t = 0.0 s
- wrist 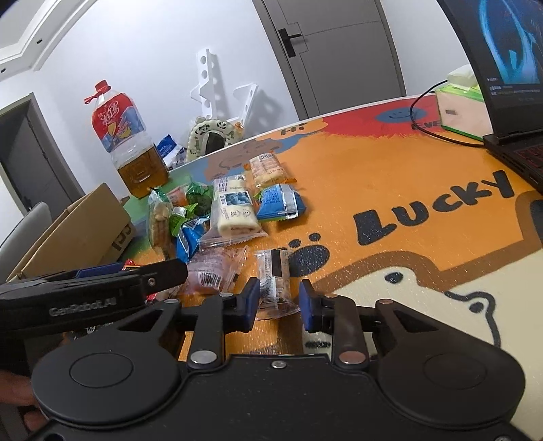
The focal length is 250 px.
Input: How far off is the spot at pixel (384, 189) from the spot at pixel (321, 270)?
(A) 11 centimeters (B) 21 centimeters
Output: A
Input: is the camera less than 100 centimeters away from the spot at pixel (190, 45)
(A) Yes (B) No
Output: B
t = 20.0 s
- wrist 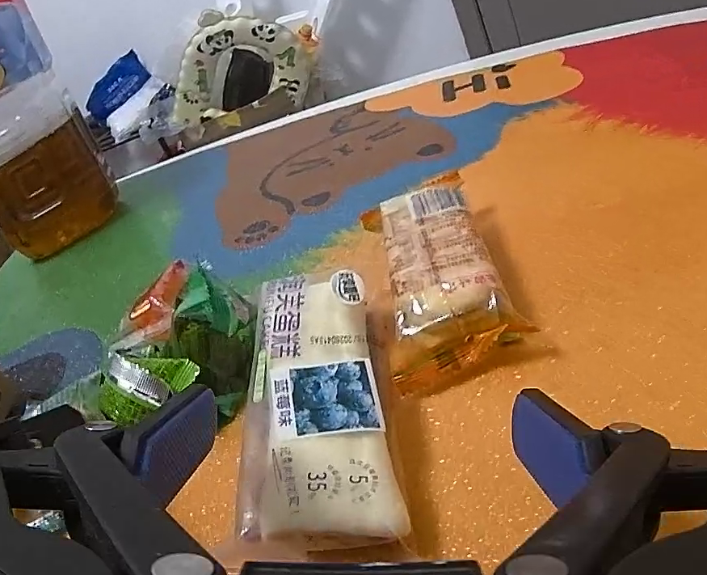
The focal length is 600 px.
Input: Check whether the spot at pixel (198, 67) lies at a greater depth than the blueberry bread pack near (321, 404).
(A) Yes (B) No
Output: A
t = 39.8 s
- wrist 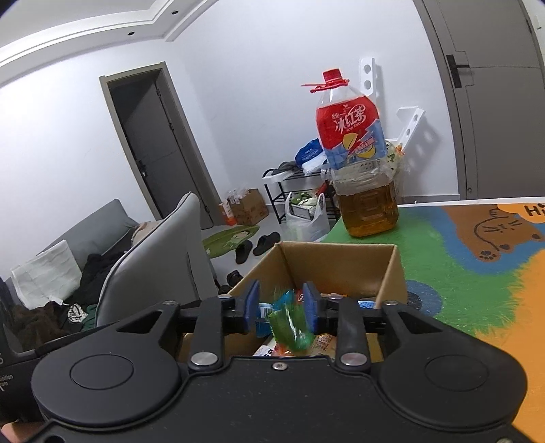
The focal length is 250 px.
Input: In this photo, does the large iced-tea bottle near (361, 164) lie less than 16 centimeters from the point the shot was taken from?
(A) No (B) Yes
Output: A
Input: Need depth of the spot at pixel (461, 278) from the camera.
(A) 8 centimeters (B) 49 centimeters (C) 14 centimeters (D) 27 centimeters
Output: D
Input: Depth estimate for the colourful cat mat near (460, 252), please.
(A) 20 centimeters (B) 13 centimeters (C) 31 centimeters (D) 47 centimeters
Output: C
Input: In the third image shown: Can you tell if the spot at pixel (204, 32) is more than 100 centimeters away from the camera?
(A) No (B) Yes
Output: B
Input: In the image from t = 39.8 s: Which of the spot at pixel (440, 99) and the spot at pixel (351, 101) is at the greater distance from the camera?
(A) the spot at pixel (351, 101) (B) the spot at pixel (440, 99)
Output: B
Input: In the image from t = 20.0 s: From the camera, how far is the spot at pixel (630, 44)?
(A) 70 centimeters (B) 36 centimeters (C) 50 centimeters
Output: B
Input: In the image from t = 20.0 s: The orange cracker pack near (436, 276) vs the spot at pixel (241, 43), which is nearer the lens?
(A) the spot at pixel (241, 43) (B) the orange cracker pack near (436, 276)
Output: B
